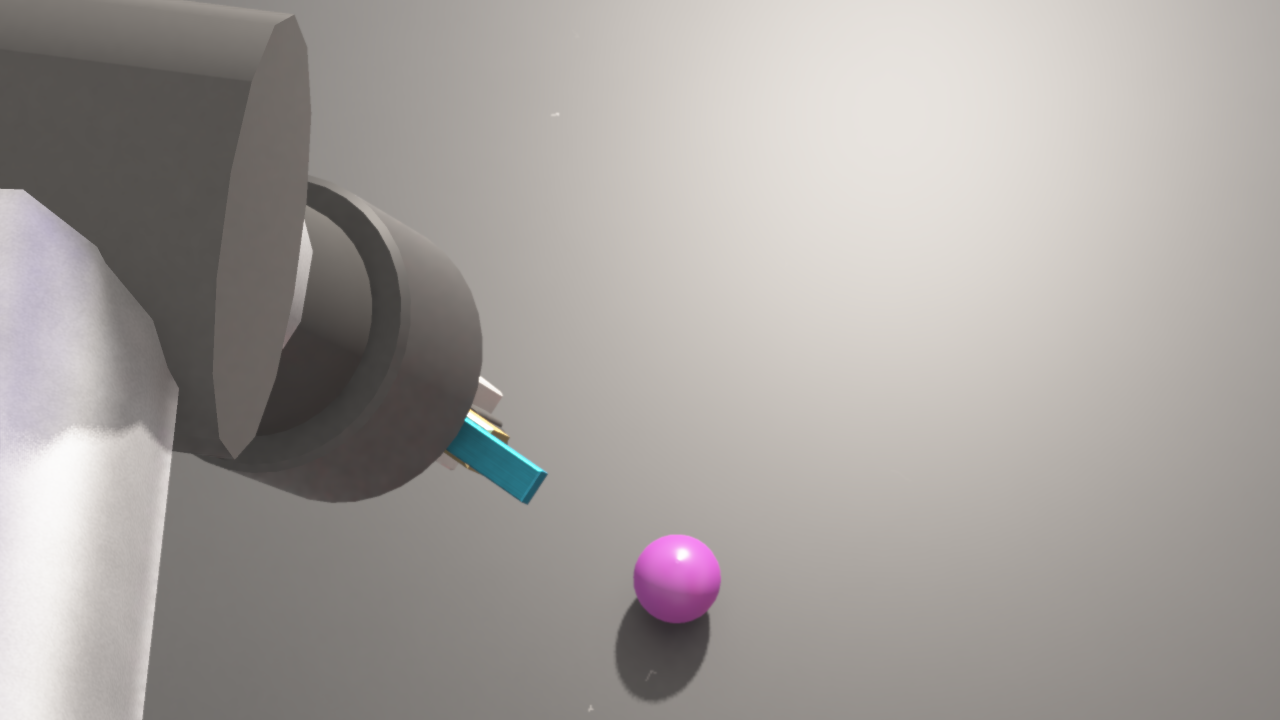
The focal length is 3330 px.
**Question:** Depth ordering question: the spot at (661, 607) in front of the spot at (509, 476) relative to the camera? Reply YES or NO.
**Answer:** NO.

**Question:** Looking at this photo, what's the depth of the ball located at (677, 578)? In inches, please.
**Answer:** In this image, the depth of the ball located at (677, 578) is roughly 41.8 inches.

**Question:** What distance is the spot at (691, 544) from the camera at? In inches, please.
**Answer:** The distance between the lens and the spot at (691, 544) is 42.1 inches.

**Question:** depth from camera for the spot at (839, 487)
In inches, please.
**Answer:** The spot at (839, 487) lies at roughly 43.6 inches from the camera.

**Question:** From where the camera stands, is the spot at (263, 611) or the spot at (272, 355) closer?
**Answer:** Of the spot at (272, 355) and the spot at (263, 611), the one nearer the lens is the spot at (272, 355).

